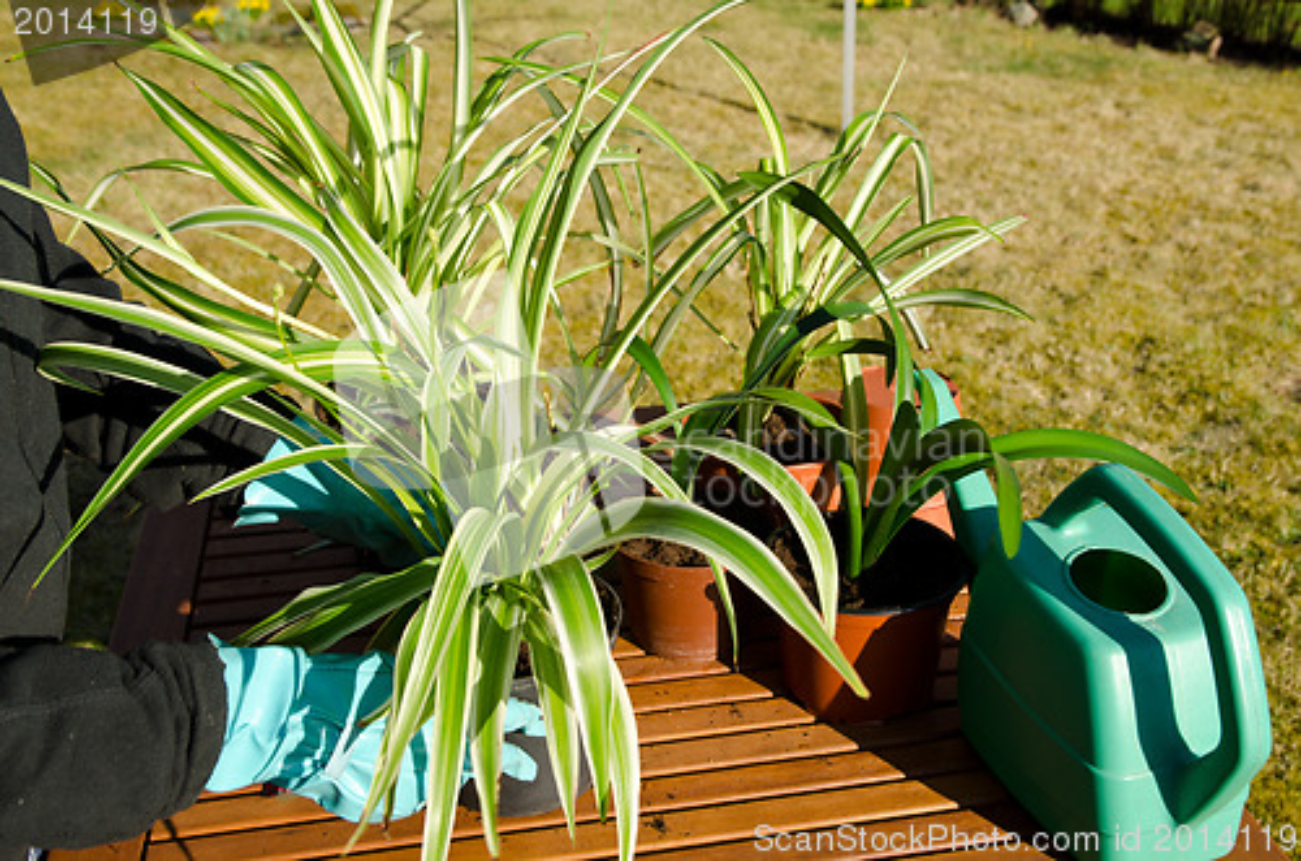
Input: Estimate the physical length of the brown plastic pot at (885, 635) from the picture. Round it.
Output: 14 cm.
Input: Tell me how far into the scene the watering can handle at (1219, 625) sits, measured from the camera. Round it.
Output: 83 cm.
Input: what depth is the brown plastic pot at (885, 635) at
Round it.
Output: 98 cm.
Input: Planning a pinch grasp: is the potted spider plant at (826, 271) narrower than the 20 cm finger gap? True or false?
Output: False.
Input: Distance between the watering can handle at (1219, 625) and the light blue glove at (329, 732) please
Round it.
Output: 51 cm.
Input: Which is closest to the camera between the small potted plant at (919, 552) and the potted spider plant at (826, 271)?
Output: The small potted plant.
